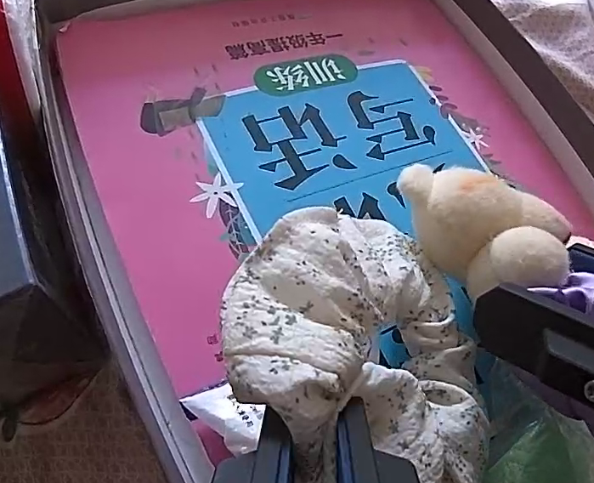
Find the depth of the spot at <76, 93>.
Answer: I'd estimate 19.8 centimetres.
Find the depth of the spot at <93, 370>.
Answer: I'd estimate 16.2 centimetres.
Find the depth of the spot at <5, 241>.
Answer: I'd estimate 11.2 centimetres.
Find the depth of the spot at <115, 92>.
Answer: I'd estimate 20.3 centimetres.
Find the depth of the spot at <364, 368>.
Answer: I'd estimate 11.7 centimetres.
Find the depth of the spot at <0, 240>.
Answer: I'd estimate 11.2 centimetres.
